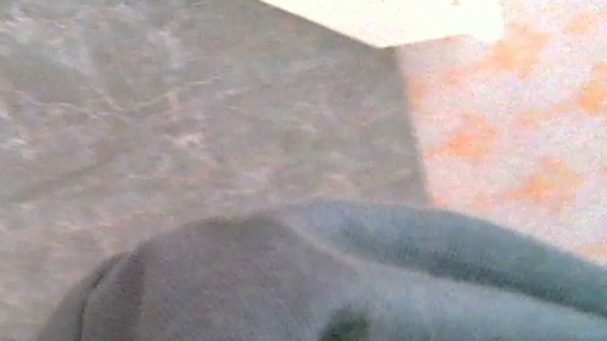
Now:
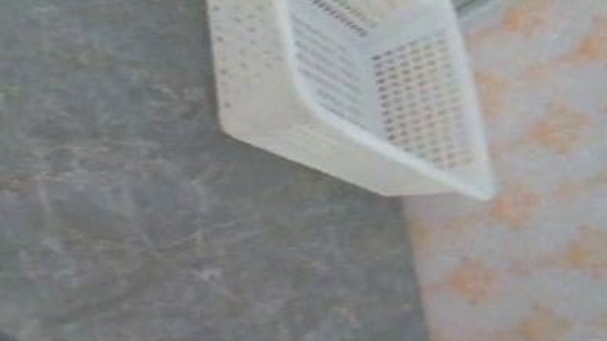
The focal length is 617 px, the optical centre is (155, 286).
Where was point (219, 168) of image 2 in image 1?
[191, 16]
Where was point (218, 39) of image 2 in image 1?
out of view
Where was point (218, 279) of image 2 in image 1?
[198, 145]
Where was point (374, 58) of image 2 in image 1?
out of view
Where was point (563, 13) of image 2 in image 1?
out of view
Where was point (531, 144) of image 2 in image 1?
out of view
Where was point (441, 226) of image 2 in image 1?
[439, 80]
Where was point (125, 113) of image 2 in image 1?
out of view
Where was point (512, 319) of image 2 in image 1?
[517, 177]
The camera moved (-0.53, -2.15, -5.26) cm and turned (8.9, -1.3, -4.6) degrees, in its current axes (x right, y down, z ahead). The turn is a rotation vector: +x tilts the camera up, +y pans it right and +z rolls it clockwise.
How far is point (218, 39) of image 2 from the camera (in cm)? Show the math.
In image 1: out of view, so can't triangulate
Depth ≈ 52.3 cm
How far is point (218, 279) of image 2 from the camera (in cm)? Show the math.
In image 1: (198, 145)
Lens distortion: small
With the camera's turn undone = (198, 145) rotated by (-8.9, 1.3, 4.6) degrees = (218, 247)
Disparity in y = 247 - 279 = -32 px
Pixels from centre = 247 - 286 = -39 px
Depth = (focal length · move down - pixels from centre · move ahead) / disparity = (617 · (-2.15) - (-39) · (-5.26)) / (-32) = (-1326.55 - 205.14) / (-32) = -1531.69 / (-32) = 47.9 cm
